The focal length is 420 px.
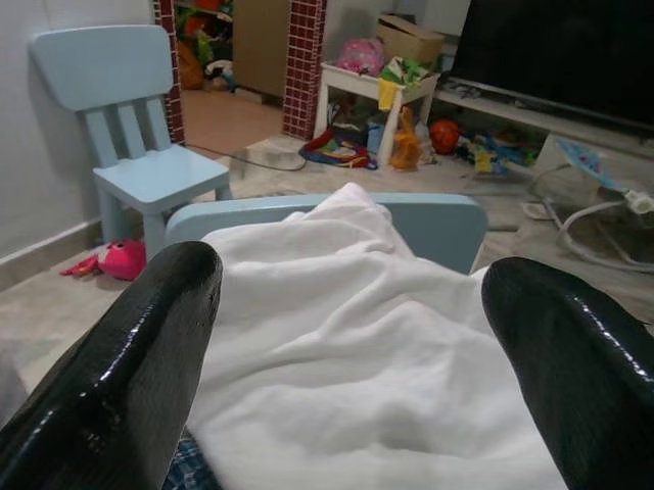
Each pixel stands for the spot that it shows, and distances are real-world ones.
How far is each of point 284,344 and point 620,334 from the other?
17.1 centimetres

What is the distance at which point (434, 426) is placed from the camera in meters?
0.185

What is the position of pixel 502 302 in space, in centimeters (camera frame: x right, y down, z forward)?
(4.0, 1.3, 9.5)

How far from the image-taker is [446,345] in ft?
0.691

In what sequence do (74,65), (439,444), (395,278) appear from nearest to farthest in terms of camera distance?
(439,444), (395,278), (74,65)

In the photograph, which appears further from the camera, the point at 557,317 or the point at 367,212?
the point at 367,212

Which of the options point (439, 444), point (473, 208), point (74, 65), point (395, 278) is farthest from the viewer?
point (74, 65)

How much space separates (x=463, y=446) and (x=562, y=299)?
13.3 centimetres

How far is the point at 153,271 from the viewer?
0.082m

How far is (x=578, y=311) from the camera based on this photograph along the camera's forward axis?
0.070 m

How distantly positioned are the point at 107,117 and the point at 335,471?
1262 mm

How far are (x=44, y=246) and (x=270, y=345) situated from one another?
48.12 inches

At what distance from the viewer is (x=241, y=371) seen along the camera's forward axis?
0.213 metres

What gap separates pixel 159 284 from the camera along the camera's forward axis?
7.6cm

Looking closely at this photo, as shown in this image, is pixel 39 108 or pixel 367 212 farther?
pixel 39 108

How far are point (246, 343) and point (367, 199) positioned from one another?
0.454 feet

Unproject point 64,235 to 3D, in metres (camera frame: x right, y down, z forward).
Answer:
(-0.771, -0.029, 1.206)

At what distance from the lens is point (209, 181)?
118.6cm

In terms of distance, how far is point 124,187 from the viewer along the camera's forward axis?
1096 millimetres

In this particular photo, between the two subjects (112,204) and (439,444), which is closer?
(439,444)

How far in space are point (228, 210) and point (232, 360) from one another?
0.207m

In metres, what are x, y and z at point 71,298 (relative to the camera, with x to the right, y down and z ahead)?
(-0.704, 0.146, 1.127)

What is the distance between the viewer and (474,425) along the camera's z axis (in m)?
0.188
